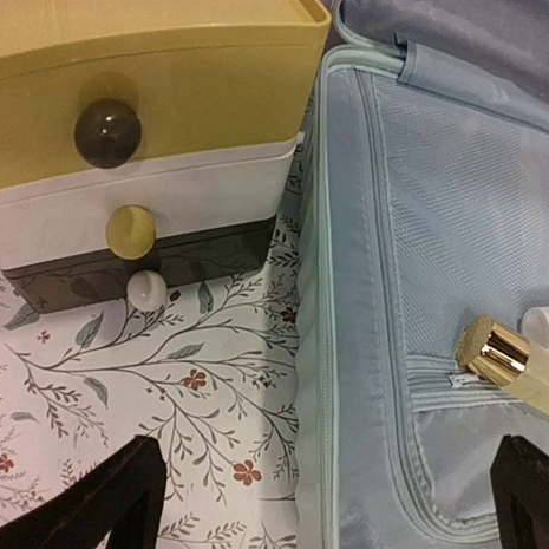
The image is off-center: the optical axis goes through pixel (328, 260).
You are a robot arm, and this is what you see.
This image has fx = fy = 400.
**Question:** from the fingertips to the bottle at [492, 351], what's the x, y, z offset in centimeters? axes are x forward, y left, z up.
**Answer:** [15.7, -11.1, -0.9]

